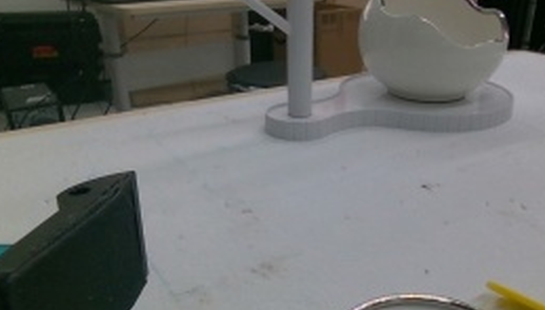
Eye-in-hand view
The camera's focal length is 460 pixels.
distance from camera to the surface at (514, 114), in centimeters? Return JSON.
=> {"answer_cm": 41.9}
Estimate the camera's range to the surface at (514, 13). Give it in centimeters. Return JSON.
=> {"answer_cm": 231.1}
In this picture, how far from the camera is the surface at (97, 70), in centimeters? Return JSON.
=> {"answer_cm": 256.5}
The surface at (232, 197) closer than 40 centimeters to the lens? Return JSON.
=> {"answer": true}
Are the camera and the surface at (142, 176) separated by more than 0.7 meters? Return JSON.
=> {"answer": false}
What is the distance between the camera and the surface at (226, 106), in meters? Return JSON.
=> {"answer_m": 0.454}
